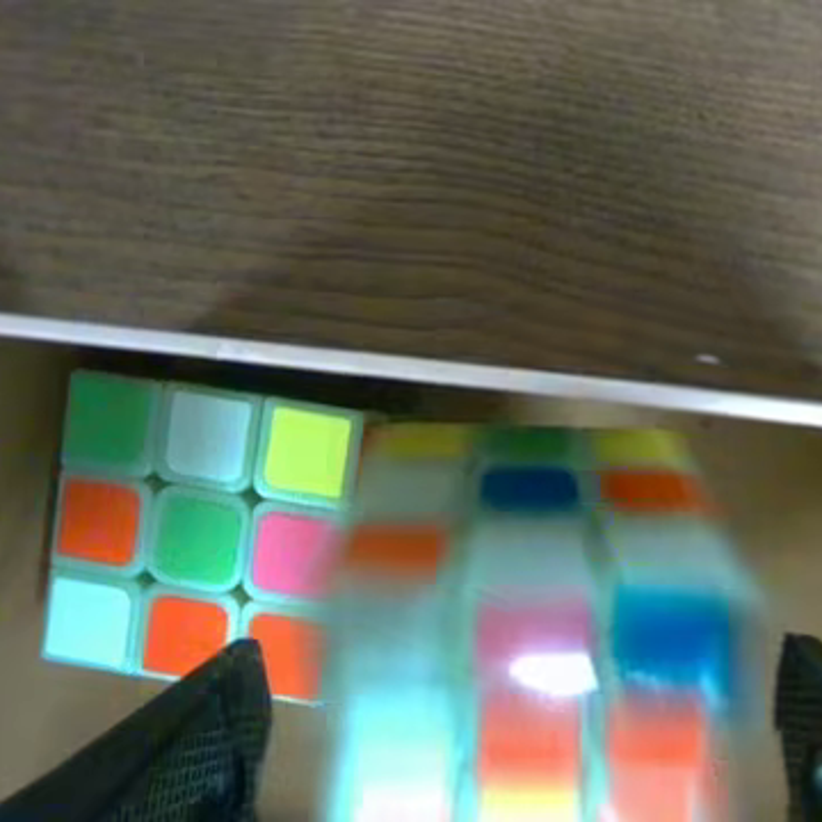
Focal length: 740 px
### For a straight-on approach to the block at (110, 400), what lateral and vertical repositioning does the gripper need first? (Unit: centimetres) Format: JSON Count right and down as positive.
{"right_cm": -7.4, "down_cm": -1.5}

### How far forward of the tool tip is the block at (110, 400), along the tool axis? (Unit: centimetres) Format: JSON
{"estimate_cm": 5.4}

